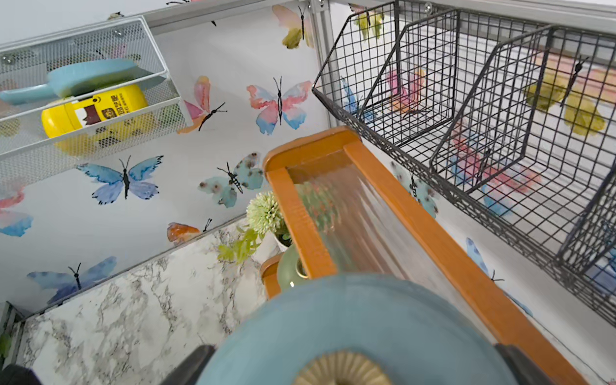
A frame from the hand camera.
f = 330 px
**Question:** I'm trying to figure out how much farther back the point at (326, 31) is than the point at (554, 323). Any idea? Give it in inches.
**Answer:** 9.8 inches

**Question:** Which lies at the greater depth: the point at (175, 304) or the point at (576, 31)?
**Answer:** the point at (175, 304)

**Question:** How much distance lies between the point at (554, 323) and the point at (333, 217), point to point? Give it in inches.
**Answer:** 14.9 inches

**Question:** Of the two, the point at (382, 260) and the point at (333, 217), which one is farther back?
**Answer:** the point at (333, 217)

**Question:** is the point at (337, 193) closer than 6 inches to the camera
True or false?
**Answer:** false

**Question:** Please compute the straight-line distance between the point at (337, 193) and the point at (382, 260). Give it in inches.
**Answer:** 3.2 inches

